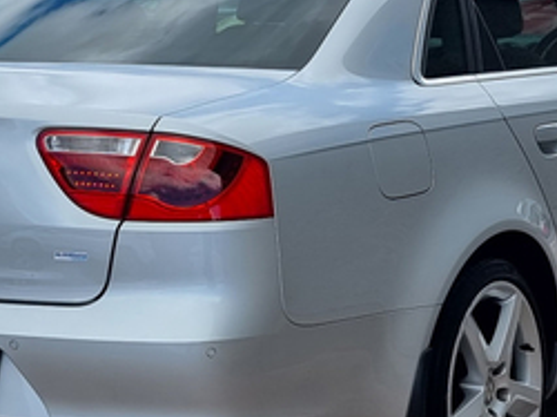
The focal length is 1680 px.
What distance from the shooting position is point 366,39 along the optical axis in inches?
167

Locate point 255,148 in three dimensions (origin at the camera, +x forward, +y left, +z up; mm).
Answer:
(3709, 52, 133)

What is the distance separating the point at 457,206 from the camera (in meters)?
4.21

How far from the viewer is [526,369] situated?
461cm

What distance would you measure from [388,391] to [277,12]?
41.9 inches

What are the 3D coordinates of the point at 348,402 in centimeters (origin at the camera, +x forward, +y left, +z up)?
(388, -16, -45)

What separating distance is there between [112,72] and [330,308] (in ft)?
2.71

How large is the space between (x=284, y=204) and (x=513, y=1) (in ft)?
4.91

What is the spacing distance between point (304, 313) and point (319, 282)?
85 mm

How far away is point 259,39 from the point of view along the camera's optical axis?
4289 millimetres

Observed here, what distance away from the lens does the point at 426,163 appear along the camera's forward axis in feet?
13.6

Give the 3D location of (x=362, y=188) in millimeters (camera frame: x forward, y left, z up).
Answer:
(3930, -196, 47)

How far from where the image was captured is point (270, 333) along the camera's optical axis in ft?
12.1

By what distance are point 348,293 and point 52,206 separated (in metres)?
0.71

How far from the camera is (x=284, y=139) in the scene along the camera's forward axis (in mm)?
3788

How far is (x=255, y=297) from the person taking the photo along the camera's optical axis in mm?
3660

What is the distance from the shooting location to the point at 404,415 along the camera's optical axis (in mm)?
4029

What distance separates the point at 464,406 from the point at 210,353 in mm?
948
